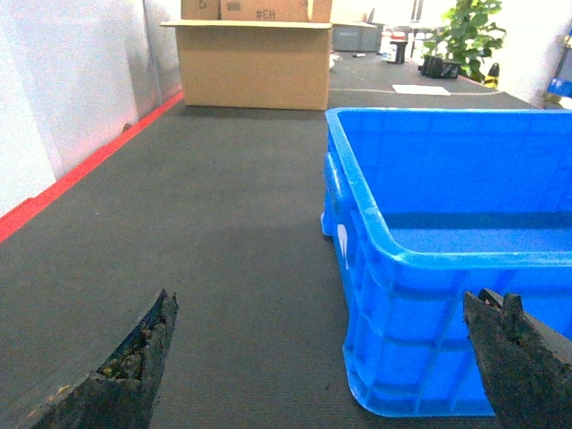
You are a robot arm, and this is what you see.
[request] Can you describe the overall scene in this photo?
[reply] An empty blue open-topped bin stands on a dark grey surface, with dark gripper fingers reaching in from the lower corners. A red strip and a pale panel run along the left side. In the background there are cardboard boxes, some green leaves and a few other items.
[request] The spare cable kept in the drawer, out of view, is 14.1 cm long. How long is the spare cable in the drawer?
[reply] 14.1 cm
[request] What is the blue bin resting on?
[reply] A dark grey surface
[request] the depth at the point at pixel (223, 223)? Answer in a sentence.
[reply] From the look of it, the point at pixel (223, 223) is 544 millimetres from the camera.
